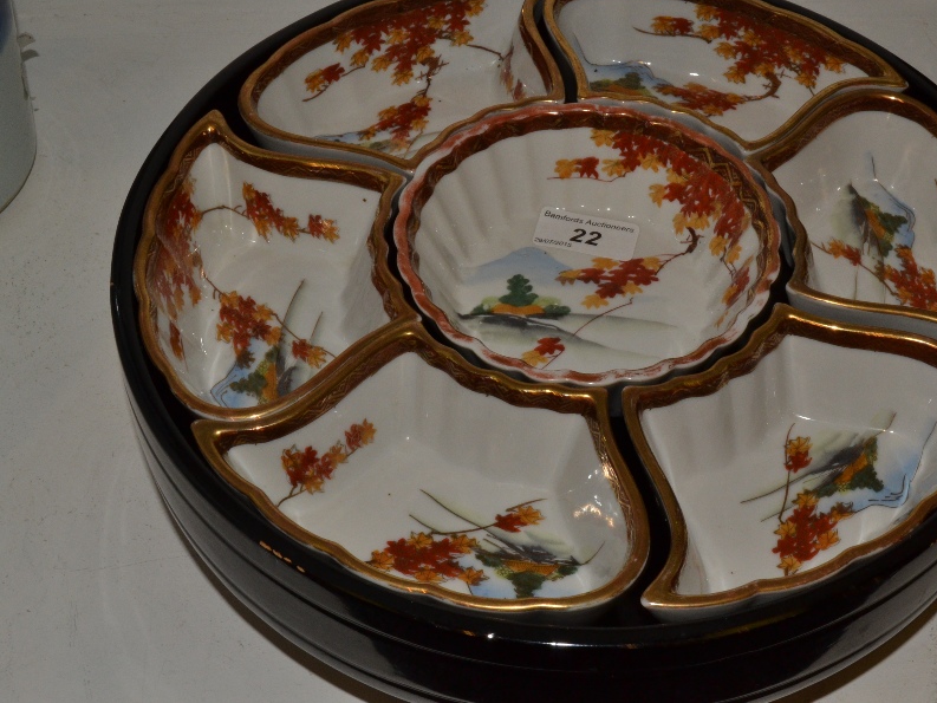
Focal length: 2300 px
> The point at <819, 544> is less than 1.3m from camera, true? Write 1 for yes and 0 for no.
1
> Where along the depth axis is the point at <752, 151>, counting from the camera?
Roughly 0.778m.
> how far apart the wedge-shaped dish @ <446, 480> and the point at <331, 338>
Roughly 0.068m.
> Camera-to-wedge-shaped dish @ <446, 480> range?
Roughly 0.709m.
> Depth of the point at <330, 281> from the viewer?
Roughly 0.759m.
